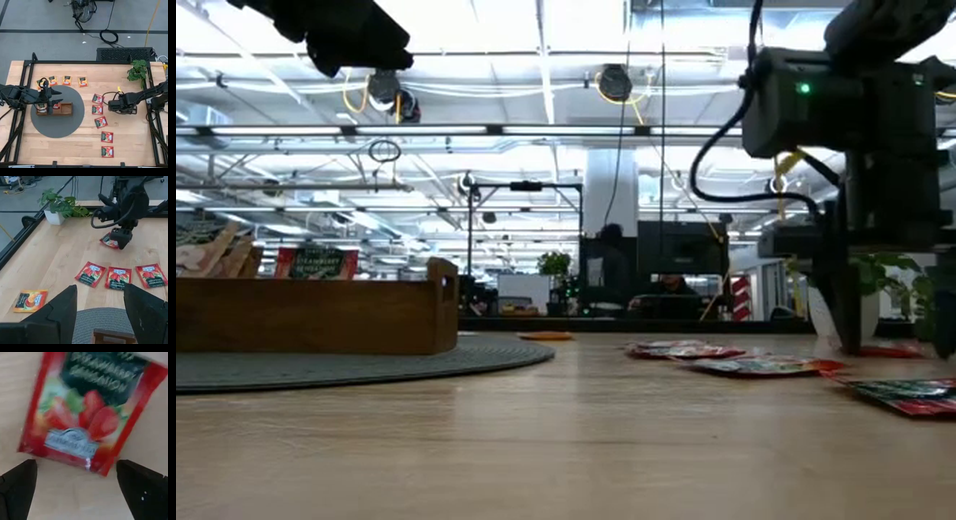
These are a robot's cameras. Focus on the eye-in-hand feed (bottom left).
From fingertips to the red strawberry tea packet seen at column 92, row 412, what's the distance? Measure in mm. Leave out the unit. 37
